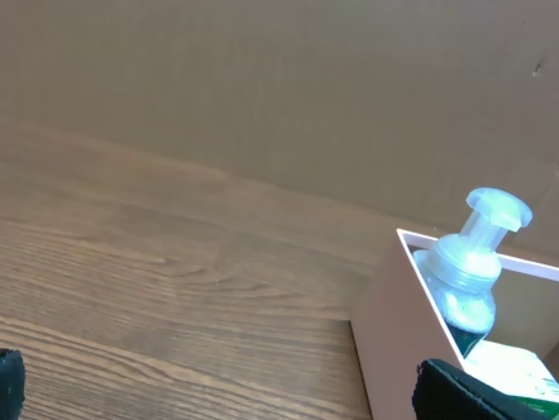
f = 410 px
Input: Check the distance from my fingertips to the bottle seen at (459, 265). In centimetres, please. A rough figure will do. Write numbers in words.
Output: twenty-three centimetres
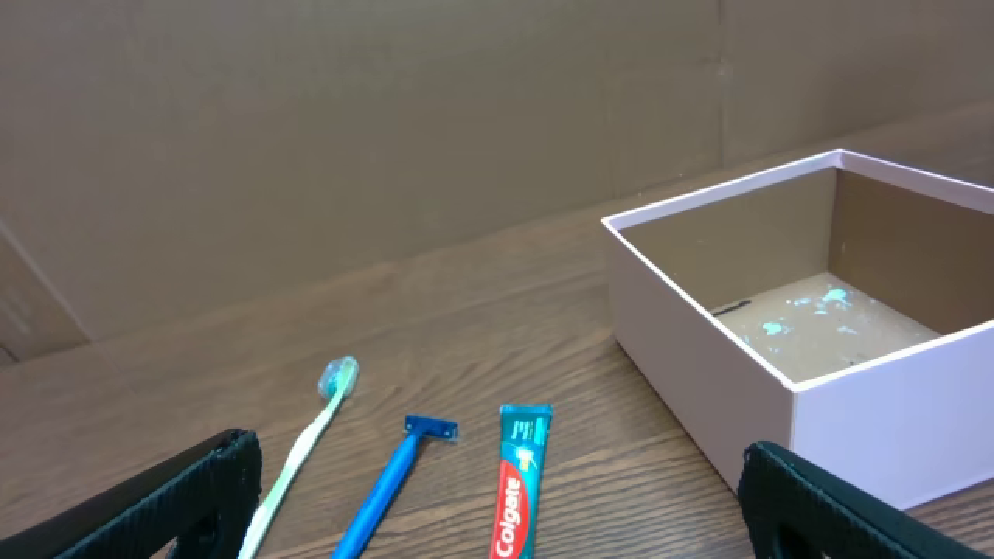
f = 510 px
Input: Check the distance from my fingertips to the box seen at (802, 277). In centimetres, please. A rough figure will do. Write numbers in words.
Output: forty centimetres
